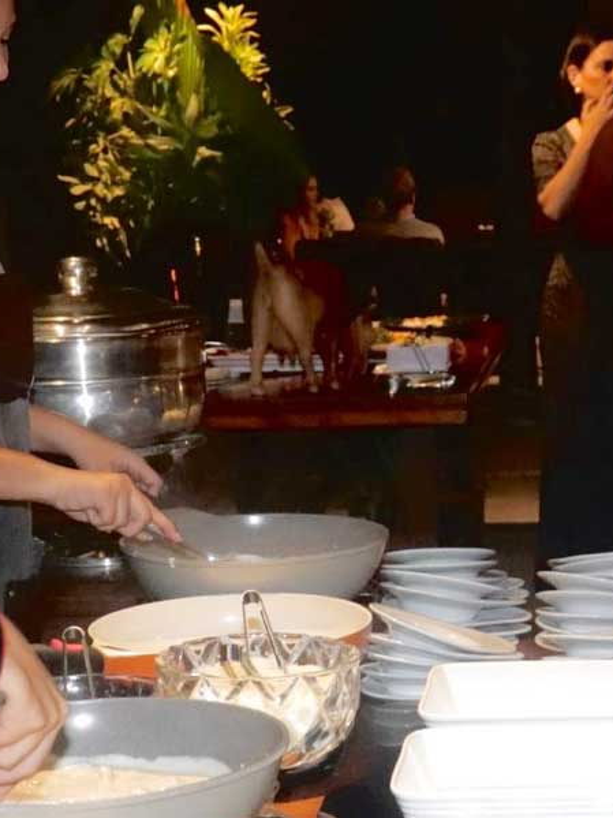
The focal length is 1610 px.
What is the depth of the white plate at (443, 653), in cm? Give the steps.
Edges: (368, 639), (514, 659)
True size ≈ 15.7 cm
Size in the image = √((514 − 368)² + (659 − 639)²) = 147 px
Distance = focal length × true size ÷ size in the image = 1610 × 15.7 ÷ 147 = 172.0 cm
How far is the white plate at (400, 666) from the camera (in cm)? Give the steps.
Edges: (363, 655), (438, 663)
True size ≈ 8.0 cm
Size in the image = √((438 − 363)² + (663 − 655)²) = 75 px
Distance = focal length × true size ÷ size in the image = 1610 × 8.0 ÷ 75 = 171.7 cm
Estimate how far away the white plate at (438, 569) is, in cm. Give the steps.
Edges: (381, 566), (494, 569)
True size ≈ 13.8 cm
Size in the image = √((494 − 381)² + (569 − 566)²) = 113 px
Distance = focal length × true size ÷ size in the image = 1610 × 13.8 ÷ 113 = 196.6 cm
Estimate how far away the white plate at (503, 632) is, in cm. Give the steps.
Edges: (471, 627), (532, 626)
True size ≈ 7.2 cm
Size in the image = √((532 − 471)² + (627 − 626)²) = 61 px
Distance = focal length × true size ÷ size in the image = 1610 × 7.2 ÷ 61 = 190.0 cm
